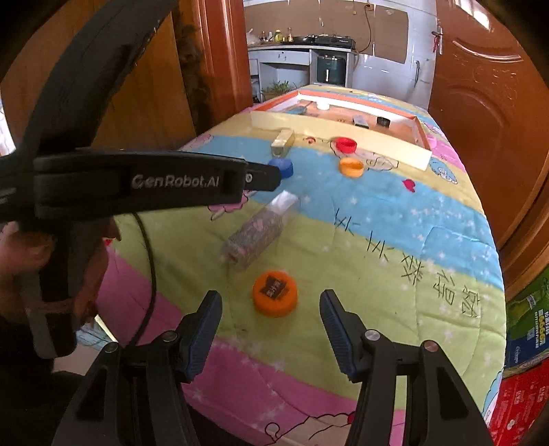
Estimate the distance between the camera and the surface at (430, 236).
0.167 m

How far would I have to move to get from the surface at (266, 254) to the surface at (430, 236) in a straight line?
0.162 m

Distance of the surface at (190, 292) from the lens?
0.149 m

